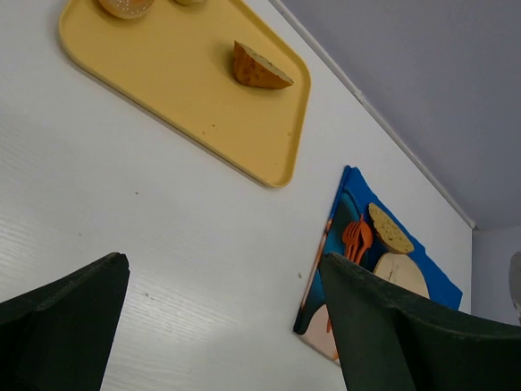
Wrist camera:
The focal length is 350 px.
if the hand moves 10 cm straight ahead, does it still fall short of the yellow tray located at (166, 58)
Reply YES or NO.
YES

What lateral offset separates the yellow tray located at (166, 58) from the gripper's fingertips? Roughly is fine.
7 cm left

